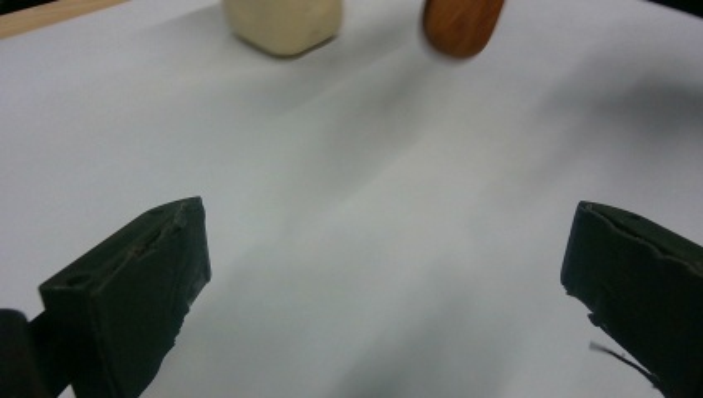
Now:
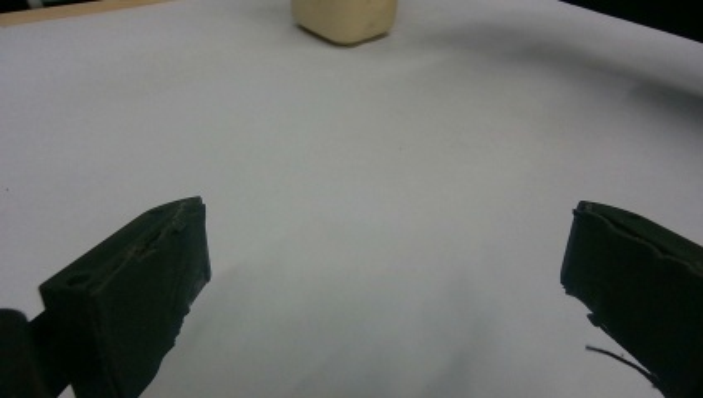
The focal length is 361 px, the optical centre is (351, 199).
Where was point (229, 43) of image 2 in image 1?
[159, 67]
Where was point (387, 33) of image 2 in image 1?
[335, 36]
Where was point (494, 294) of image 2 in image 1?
[436, 376]
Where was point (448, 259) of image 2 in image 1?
[389, 337]
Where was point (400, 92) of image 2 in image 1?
[347, 115]
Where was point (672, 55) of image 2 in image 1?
[644, 32]
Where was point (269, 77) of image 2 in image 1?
[202, 110]
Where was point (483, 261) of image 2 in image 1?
[426, 335]
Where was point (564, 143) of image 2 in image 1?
[522, 166]
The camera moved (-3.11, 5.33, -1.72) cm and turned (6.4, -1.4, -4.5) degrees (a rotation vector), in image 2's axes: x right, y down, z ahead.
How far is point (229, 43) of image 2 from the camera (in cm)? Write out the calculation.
In image 1: (159, 67)
Lens distortion: small
Corrected for the turn = (159, 67) rotated by (-6.4, 1.4, 4.5) degrees = (186, 99)
Parallax in y = 99 - 43 = 56 px
Pixels from centre = 99 - 199 = -100 px
Depth = (focal length * move down - pixels from centre * move ahead) / parallax = (361 * 5.33 - (-100) * (-1.72)) / 56 = (1924.13 - 172) / 56 = 1752.13 / 56 = 31.3 cm
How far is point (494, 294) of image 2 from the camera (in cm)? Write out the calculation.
In image 1: (436, 376)
Lens distortion: small
Corrected for the turn = (436, 376) rotated by (-6.4, 1.4, 4.5) degrees = (434, 438)
Parallax in y = 438 - 294 = 144 px
Pixels from centre = 438 - 199 = 239 px
Depth = (focal length * move down - pixels from centre * move ahead) / parallax = (361 * 5.33 - 239 * (-1.72)) / 144 = (1924.13 - (-411.08)) / 144 = 2335.21 / 144 = 16.2 cm
